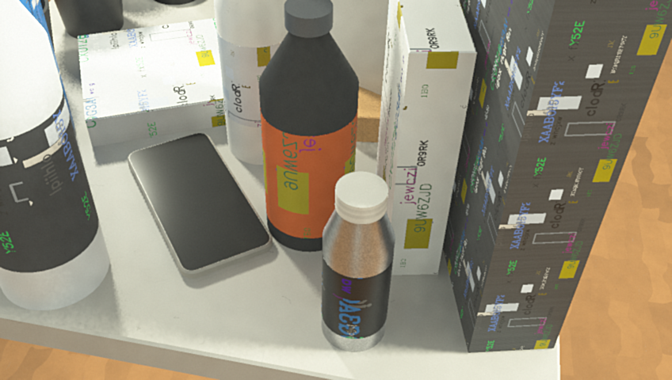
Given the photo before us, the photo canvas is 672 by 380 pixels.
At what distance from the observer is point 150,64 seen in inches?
26.92

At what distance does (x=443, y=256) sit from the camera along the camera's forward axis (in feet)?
1.840

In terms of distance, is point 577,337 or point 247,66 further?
point 577,337

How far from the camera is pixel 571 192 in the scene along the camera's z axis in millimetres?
401

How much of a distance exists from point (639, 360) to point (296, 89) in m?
1.383

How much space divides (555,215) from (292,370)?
7.72 inches

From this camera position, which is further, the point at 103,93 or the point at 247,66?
the point at 103,93

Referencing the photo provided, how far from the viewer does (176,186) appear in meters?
0.598

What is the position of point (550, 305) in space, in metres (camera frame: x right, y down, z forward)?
(0.134, 0.072, 0.468)

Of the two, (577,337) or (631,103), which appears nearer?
(631,103)

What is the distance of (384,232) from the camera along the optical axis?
1.431ft

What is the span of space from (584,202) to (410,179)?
11.5cm

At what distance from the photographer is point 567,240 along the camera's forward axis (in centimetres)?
42.7

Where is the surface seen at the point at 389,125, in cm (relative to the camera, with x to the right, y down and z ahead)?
(3.6, -4.4, 50.8)

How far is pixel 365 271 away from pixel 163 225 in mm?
194

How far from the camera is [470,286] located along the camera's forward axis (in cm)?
48.5

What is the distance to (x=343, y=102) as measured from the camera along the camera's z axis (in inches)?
18.83
